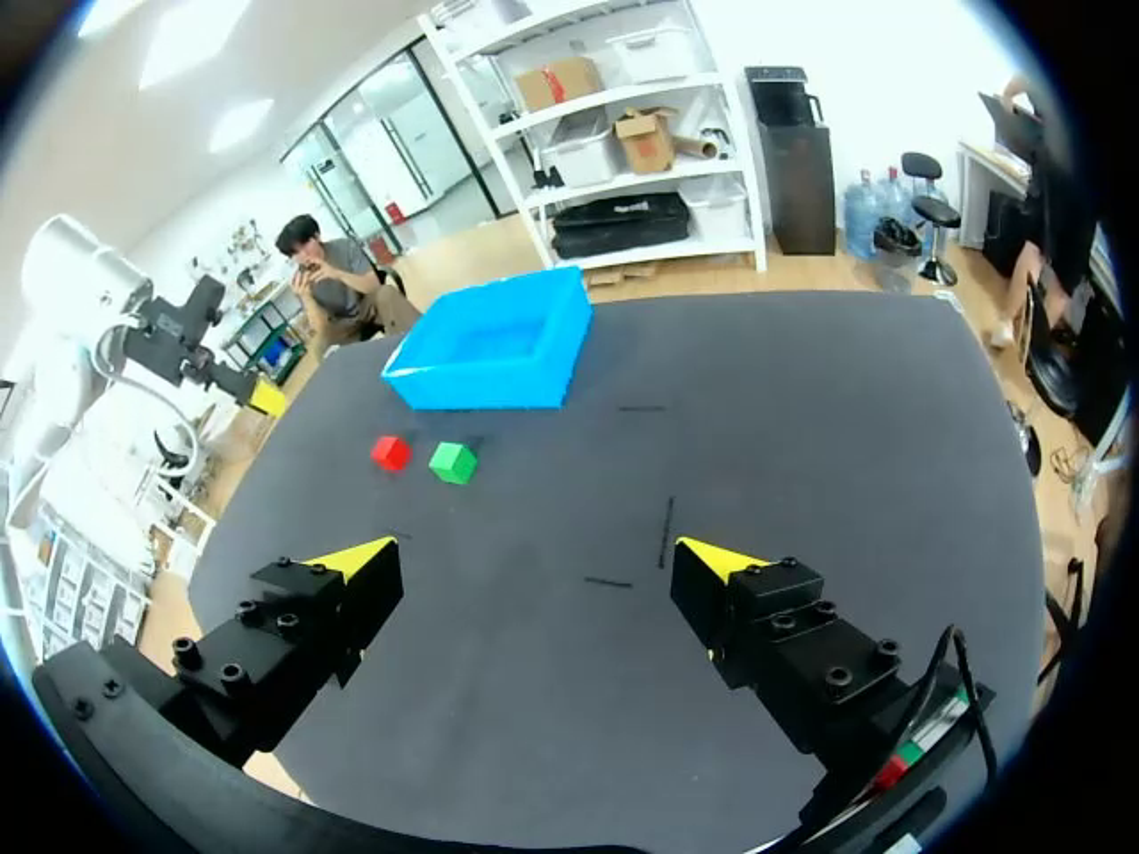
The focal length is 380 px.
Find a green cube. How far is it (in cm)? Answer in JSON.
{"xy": [452, 461], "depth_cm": 35.6}
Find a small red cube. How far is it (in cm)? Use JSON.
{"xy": [394, 452], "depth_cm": 41.1}
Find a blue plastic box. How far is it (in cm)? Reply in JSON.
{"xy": [495, 346], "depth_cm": 50.6}
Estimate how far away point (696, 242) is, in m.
1.58
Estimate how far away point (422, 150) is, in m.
2.99
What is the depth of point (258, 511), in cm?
49.4
